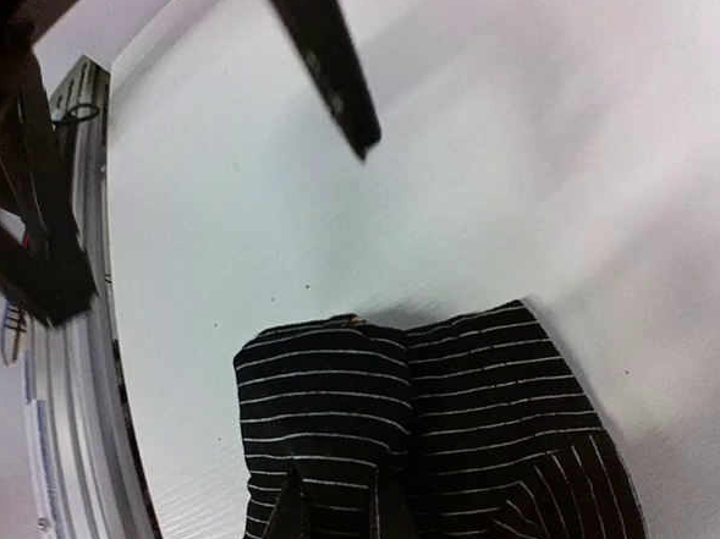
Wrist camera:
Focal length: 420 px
What is the true 3D distance from the point at x=567, y=50 to the fabric seen at x=472, y=405? I need it in cm. No need to be exact. -> Close to 13 cm.
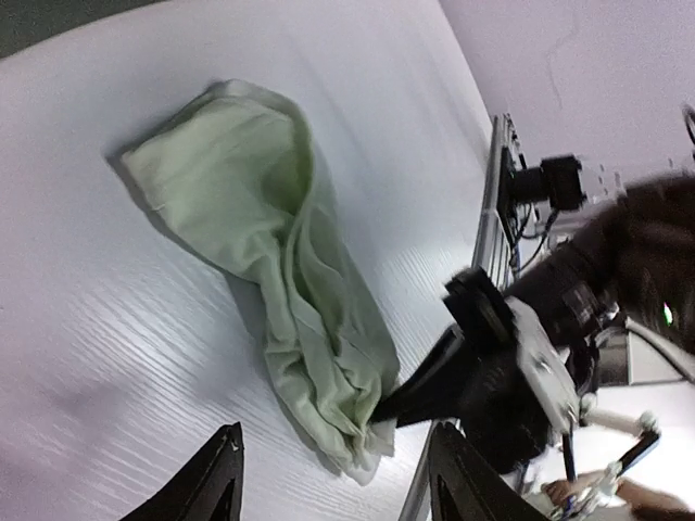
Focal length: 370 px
What is the true 3D distance from the point at x=123, y=49 to the pale cream underwear seen at x=272, y=271? I need it in cm. No need to be exact. -> Close to 13 cm.
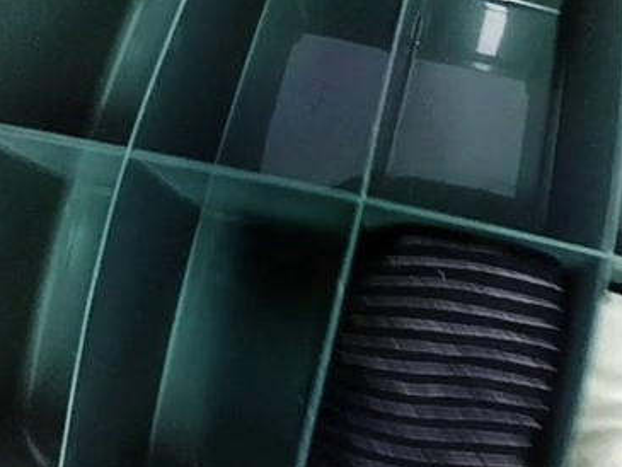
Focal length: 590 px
What is the true 3D distance from the point at x=445, y=452 to the point at x=619, y=338? I need it in cm. No need to be exact. -> Close to 6 cm.
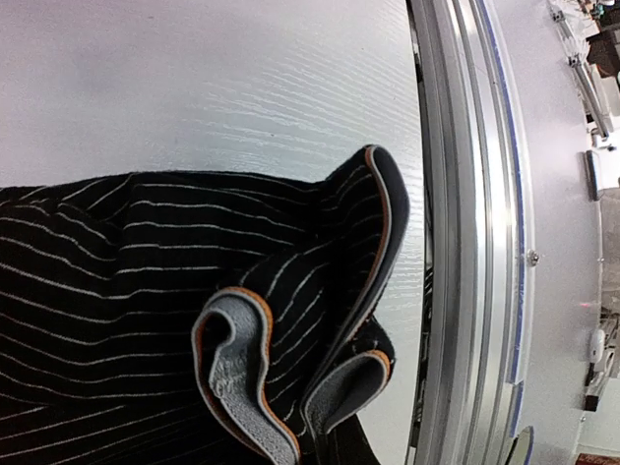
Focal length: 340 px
What is the true 3D distance from the cloth seen at x=143, y=282 to the aluminium rail seen at x=467, y=194? I need it in cm. No need to be exact. -> Close to 15 cm.
